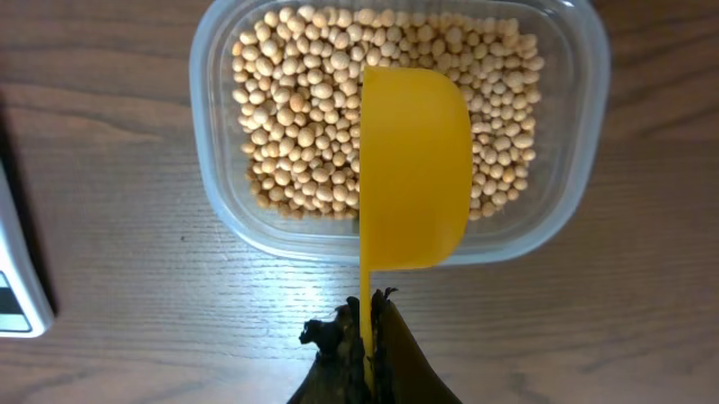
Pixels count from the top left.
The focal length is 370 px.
Prompt: What's the camera's distance to the spot at pixel (669, 366) in cm? Round it. Tell me briefly.
Response: It's roughly 27 centimeters from the lens.

Prompt: How far back from the lens is the spot at pixel (503, 220) in cm? Round it. Tell me briefly.
Response: It's about 17 centimeters away.

Prompt: depth from camera for the spot at pixel (184, 376)
Use cm. Round it. Tell me briefly.
Response: I'd estimate 28 centimeters.

Prompt: Give me the direct distance from the spot at pixel (657, 385) to the spot at pixel (503, 220). Use cm. Round it. Tell me briefly.
Response: 24 centimeters or so.

Prompt: please estimate depth for the spot at pixel (500, 286)
Use cm. Round it. Tell me briefly.
Response: The spot at pixel (500, 286) sits about 25 centimeters away.

